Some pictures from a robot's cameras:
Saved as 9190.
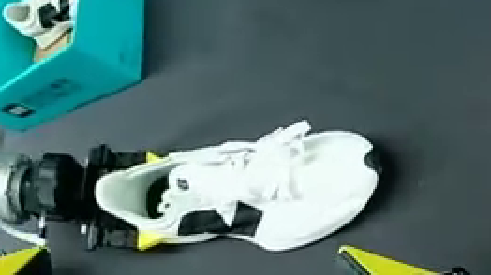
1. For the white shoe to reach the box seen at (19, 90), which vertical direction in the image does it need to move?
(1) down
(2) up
(2) up
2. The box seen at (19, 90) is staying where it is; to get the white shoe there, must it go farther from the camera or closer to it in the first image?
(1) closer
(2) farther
(2) farther
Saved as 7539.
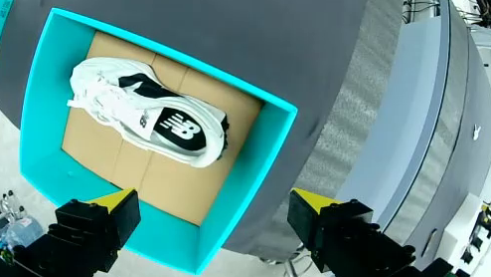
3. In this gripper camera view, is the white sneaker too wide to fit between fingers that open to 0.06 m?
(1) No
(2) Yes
(2) Yes
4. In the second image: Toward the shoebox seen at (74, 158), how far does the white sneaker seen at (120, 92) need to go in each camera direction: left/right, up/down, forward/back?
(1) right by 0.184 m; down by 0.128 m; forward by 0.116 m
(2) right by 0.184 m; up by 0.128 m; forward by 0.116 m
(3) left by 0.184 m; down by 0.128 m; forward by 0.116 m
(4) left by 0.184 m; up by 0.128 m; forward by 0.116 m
(3) left by 0.184 m; down by 0.128 m; forward by 0.116 m
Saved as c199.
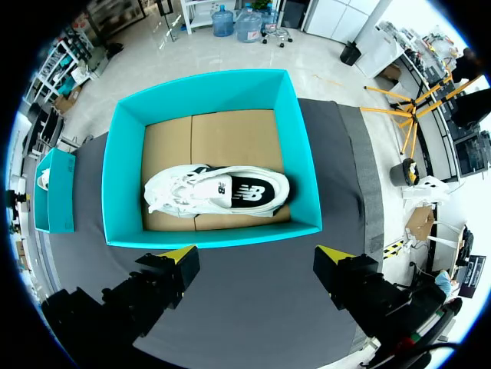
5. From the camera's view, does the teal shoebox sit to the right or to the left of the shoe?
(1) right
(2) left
(1) right
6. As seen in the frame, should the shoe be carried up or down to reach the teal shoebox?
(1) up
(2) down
(1) up
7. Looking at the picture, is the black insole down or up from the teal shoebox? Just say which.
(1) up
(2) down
(2) down
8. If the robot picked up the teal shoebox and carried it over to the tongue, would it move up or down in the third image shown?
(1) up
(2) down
(2) down
